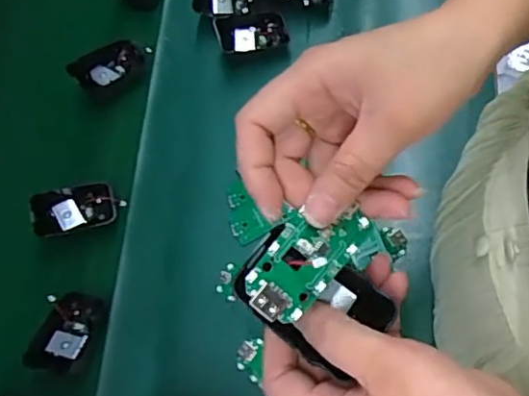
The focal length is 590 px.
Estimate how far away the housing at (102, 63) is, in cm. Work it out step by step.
Endpoints: (77, 82), (146, 49)
True span: about 7.7 cm
Apparent span = sqrt((146 - 77)^2 + (82 - 49)^2) = 76 px
Depth = focal length * true span / apparent span = 590 * 7.7 / 76 = 59.8 cm
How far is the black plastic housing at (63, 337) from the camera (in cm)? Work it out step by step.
Endpoints: (81, 293), (48, 370)
True span: about 7.3 cm
Apparent span = sqrt((81 - 48)^2 + (370 - 293)^2) = 84 px
Depth = focal length * true span / apparent span = 590 * 7.3 / 84 = 51.3 cm
